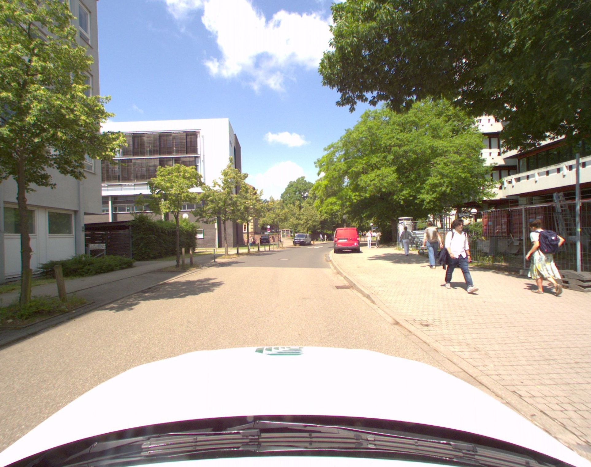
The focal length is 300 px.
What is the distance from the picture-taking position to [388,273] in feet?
33.5

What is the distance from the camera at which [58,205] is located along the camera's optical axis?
13312 mm

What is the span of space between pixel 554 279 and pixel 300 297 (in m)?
5.37

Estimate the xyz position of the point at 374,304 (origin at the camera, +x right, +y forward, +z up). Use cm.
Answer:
(168, 651, -150)

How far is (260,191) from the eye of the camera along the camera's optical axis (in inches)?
1067

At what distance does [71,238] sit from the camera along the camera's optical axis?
568 inches

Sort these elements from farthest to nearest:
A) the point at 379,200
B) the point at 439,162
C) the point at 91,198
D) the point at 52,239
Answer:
the point at 379,200
the point at 439,162
the point at 91,198
the point at 52,239

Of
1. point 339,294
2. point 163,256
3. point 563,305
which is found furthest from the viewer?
point 163,256

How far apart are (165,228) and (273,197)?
1876cm

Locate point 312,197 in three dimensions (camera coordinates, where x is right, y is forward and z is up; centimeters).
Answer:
(422, 7823, 918)

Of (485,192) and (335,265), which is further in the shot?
(485,192)

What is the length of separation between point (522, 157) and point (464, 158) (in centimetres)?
1656

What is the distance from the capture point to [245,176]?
22816 mm

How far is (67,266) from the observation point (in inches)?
452

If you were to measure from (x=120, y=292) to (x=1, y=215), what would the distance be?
20.9 ft

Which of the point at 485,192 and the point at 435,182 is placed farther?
the point at 485,192

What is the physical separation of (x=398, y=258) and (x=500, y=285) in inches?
295

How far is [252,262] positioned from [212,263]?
2.29m

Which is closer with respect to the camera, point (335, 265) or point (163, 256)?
point (335, 265)

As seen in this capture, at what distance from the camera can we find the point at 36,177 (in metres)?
6.94

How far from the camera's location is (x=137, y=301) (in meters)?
7.29

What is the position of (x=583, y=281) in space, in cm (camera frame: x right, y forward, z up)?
(622, 693, -103)

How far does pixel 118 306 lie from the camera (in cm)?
684
